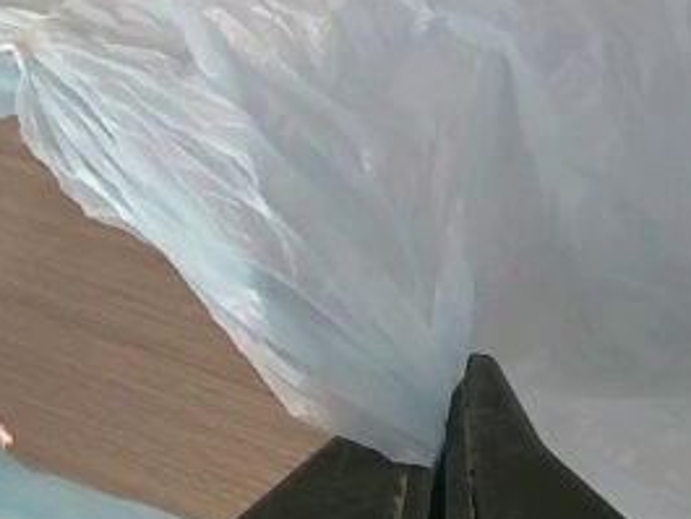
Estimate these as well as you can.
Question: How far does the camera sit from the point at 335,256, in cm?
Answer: 11.9 centimetres.

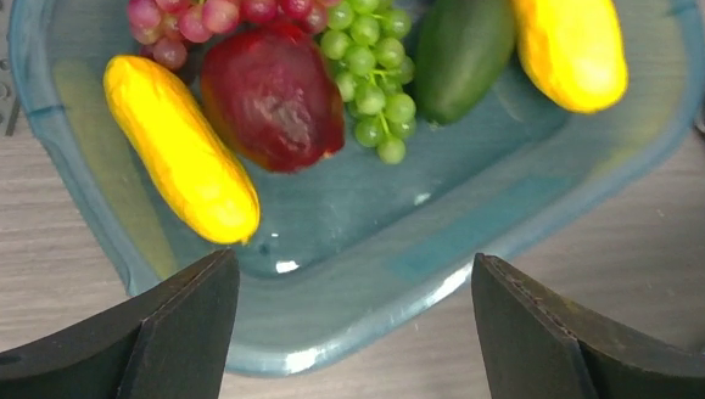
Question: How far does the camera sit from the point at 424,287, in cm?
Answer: 28.2 centimetres.

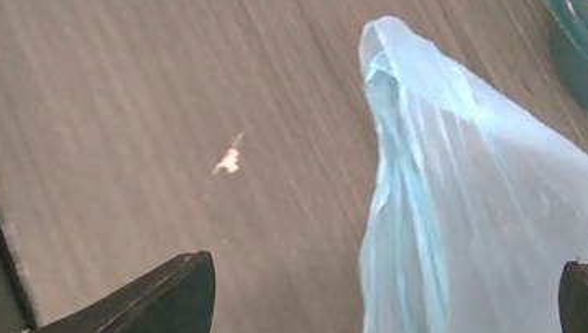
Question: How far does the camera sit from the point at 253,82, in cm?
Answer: 34.6 centimetres.

